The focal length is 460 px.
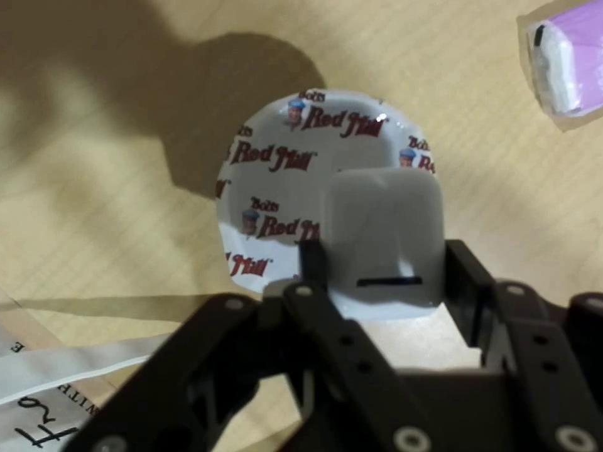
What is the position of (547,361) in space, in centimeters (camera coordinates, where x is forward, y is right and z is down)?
(9.1, 4.9, 2.7)

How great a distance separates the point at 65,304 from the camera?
287mm

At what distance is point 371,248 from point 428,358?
8.02 inches

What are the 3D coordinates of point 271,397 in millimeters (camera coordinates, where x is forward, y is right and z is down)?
(317, -21, 118)

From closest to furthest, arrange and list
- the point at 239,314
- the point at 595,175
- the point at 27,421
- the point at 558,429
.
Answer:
the point at 558,429, the point at 239,314, the point at 595,175, the point at 27,421

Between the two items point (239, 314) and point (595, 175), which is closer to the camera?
point (239, 314)

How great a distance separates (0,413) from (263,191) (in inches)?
10.96

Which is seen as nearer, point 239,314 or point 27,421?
point 239,314

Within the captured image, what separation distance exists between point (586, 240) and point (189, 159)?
273 mm

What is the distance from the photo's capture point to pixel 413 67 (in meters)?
0.28

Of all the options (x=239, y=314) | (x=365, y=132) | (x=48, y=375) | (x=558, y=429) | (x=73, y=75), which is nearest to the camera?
(x=558, y=429)

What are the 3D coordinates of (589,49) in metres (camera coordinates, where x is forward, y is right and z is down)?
(0.272, 0.170, -0.104)

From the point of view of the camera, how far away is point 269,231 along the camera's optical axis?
206mm

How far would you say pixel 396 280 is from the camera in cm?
15.2

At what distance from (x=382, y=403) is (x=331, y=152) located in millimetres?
139

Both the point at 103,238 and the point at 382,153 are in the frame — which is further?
the point at 103,238

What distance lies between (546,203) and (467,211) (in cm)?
5.6

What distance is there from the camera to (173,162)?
27.7 cm

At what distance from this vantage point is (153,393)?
8.8cm

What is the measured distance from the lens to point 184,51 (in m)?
0.27

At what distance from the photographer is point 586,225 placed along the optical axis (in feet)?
1.04

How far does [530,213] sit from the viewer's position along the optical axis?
12.25 inches

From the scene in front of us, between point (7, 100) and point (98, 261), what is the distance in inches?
4.09
